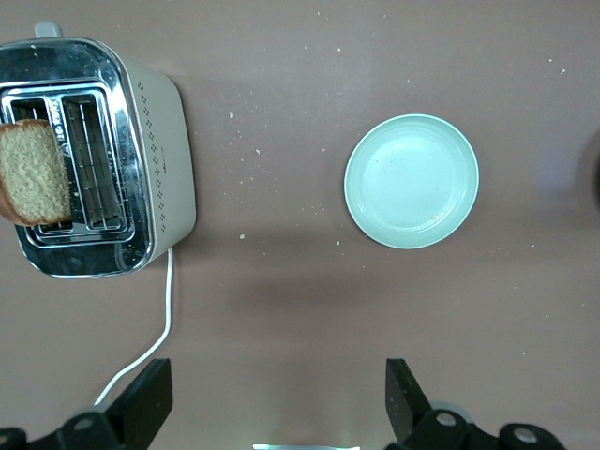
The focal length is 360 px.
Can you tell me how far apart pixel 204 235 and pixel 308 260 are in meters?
0.17

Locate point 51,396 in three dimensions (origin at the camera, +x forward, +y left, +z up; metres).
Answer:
(0.645, 0.451, -0.300)

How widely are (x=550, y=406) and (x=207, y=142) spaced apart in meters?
0.74

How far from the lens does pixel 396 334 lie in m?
0.61

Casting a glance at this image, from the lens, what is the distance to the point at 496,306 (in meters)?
0.60

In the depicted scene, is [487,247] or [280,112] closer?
[280,112]

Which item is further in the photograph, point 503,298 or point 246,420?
point 246,420

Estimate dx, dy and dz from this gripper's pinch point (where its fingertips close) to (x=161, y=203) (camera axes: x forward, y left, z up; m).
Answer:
(0.255, 0.153, 0.091)

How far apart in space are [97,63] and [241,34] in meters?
0.23

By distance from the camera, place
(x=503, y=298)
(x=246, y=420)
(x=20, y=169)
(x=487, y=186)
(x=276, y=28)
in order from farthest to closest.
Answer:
1. (x=246, y=420)
2. (x=503, y=298)
3. (x=487, y=186)
4. (x=276, y=28)
5. (x=20, y=169)

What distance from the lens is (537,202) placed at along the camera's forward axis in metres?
0.56

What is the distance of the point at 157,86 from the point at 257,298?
34.6cm

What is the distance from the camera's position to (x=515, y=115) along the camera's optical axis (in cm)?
53.4

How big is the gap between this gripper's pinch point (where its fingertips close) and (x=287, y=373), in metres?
0.51

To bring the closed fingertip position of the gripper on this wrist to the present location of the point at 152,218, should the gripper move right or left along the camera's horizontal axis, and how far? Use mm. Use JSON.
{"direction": "left", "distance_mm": 156}

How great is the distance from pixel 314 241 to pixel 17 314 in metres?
0.52

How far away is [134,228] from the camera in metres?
0.39

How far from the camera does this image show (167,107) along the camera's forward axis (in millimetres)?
460

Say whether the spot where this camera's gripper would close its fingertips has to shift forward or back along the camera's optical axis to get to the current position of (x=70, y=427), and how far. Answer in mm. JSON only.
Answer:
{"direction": "back", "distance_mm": 63}

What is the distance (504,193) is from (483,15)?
25.8 cm

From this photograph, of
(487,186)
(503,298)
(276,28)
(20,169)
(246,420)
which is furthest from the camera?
(246,420)

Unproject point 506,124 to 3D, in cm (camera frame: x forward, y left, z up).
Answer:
(53.7, -30.4, 15.6)

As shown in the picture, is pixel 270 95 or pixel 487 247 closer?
pixel 270 95

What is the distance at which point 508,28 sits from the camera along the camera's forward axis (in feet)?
1.67

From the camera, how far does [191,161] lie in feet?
1.81

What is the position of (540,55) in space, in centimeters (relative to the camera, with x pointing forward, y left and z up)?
(51.6, -34.0, 24.8)

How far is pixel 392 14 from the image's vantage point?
1.660 feet
